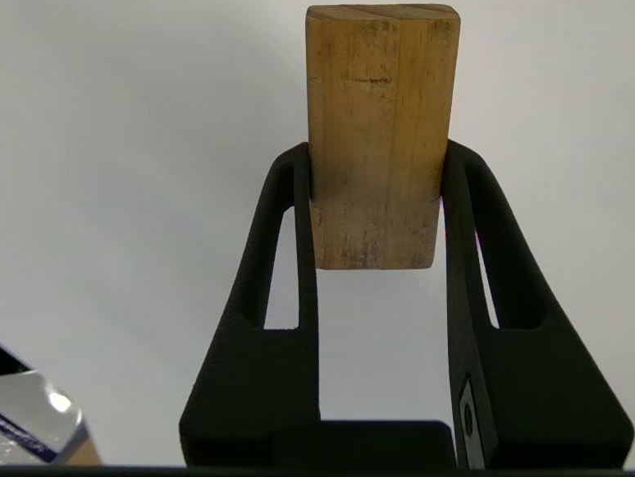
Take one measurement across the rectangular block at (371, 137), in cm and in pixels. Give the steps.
Real size ≈ 3.2 cm
Edges: (308, 137), (447, 137)
Apparent size = 447 - 308 = 139 px
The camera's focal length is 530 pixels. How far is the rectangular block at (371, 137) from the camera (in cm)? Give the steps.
Depth = focal length · real size / apparent size = 530 · 3.2 / 139 = 12.2 cm
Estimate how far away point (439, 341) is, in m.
0.294
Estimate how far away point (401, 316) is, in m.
0.290
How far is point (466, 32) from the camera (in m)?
0.264
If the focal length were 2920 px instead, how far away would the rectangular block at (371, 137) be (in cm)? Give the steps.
Depth = focal length · real size / apparent size = 2920 · 3.2 / 139 = 67.2 cm
